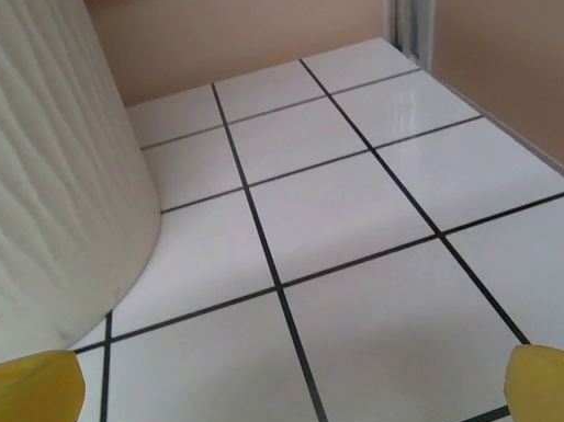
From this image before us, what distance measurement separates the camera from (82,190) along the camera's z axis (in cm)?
21.8

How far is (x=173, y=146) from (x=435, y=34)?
293 mm

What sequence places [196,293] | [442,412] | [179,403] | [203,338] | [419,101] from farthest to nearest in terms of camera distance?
1. [419,101]
2. [196,293]
3. [203,338]
4. [179,403]
5. [442,412]

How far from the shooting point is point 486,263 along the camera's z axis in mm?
234

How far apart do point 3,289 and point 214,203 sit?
0.15 m

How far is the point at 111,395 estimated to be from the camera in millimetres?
215

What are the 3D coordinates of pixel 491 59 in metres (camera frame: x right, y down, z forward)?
(0.186, -0.135, 0.382)

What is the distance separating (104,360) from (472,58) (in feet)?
1.29

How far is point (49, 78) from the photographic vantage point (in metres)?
0.19

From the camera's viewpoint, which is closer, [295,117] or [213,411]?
[213,411]

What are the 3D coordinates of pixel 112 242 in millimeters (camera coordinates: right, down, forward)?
(-96, 18, 244)

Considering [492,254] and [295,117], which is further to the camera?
[295,117]

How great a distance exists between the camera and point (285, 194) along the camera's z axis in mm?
309

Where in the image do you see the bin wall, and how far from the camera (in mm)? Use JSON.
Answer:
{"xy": [21, 164], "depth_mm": 186}

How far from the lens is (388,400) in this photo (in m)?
0.19

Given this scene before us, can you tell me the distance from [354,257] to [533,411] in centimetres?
17.3

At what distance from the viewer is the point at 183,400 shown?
20.6cm

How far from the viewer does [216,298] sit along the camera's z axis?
25.0 cm
